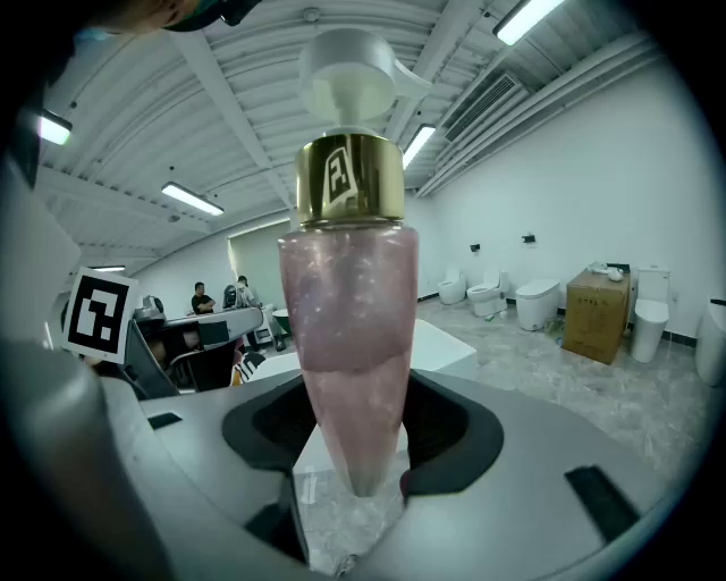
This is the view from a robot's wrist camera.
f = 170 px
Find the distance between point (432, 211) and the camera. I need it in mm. 3724 mm
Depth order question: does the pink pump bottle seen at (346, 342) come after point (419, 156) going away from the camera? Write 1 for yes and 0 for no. 0
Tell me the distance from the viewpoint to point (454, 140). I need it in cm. 173.9 cm
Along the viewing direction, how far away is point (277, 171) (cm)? 212.4 cm
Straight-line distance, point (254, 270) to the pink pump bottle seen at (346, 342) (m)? 4.061 m
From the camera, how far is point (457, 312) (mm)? 2691 mm
